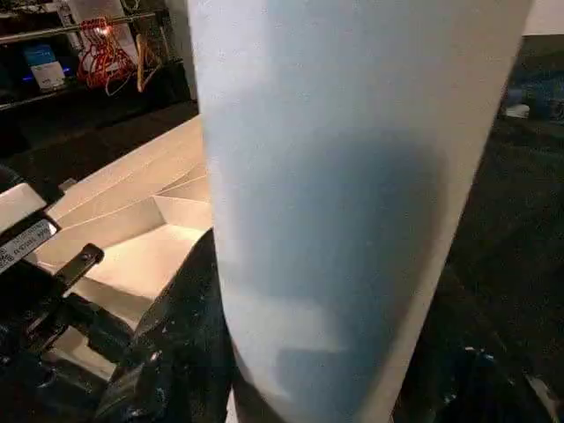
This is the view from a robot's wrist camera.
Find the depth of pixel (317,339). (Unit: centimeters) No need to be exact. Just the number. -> 6
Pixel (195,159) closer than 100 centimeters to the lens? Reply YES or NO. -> YES.
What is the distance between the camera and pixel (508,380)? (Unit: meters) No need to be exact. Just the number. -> 0.06
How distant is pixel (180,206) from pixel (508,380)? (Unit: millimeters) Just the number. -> 318
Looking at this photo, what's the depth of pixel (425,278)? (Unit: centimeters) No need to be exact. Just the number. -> 6
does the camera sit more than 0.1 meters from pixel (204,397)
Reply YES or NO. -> NO.
